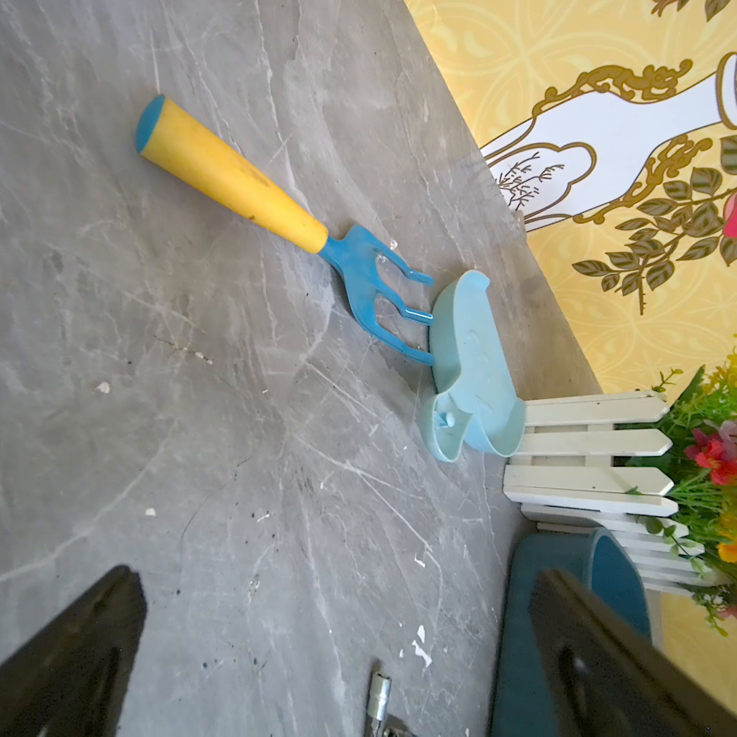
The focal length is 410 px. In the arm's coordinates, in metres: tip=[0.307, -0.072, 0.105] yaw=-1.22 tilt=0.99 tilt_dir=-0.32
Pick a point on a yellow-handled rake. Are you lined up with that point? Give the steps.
Yellow-handled rake: pixel (178, 144)
Going straight down, the gripper lands at: (162, 538)
Gap right in the picture ~ -0.016 m (as if seen from straight overhead; perspective puts the point's pixel right of the landing spot)
Gap up in the picture ~ 0.151 m
Picture right, in the arm's axes = (cos(yaw), sin(yaw)) = (cos(-1.22), sin(-1.22)) = (0.344, -0.939)
Picture up, in the arm's axes = (-sin(yaw), cos(yaw)) = (0.939, 0.344)
Move = gap right * picture right + gap up * picture up = -0.016 * (0.344, -0.939) + 0.151 * (0.939, 0.344) = (0.136, 0.067) m
Goal = tip + move = (0.307, -0.072) + (0.136, 0.067) = (0.443, -0.005) m
Distance to move = sqrt(0.136**2 + 0.067**2) = 0.152 m
Lined up (within 0.02 m)? 0.152 >= 0.02, so no
